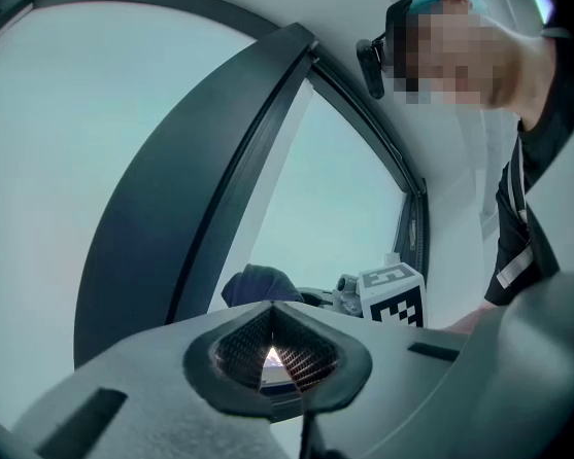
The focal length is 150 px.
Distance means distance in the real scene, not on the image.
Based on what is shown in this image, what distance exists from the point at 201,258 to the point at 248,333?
0.09 metres

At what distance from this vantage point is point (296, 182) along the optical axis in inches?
15.79

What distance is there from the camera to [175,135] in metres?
0.10

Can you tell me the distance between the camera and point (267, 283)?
17.1 cm

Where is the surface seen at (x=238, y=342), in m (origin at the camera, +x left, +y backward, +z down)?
(0.023, -0.067, 0.058)

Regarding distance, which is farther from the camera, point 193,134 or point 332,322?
point 193,134

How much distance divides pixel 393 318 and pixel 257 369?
117mm

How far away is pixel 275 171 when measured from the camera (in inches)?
14.24

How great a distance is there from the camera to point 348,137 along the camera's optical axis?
494 millimetres

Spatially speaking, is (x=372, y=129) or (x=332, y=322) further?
(x=372, y=129)

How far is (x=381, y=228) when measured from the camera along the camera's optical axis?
2.088ft

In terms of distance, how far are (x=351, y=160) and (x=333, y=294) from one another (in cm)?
48.7

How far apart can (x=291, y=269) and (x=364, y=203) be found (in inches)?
14.80

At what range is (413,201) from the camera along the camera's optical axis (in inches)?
27.34

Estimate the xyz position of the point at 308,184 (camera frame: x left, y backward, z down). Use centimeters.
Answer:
(-6.1, -42.3, -12.4)

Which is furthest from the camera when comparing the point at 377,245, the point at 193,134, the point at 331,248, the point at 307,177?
the point at 377,245

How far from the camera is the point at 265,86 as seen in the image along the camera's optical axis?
166 millimetres

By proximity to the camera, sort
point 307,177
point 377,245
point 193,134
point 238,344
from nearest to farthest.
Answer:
1. point 238,344
2. point 193,134
3. point 307,177
4. point 377,245

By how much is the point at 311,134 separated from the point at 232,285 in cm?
45.0

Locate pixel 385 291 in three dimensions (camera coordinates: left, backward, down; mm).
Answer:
(-84, -117, 52)

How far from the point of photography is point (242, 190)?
0.539ft

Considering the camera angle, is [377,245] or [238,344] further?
[377,245]

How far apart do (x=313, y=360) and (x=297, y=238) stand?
0.35 meters
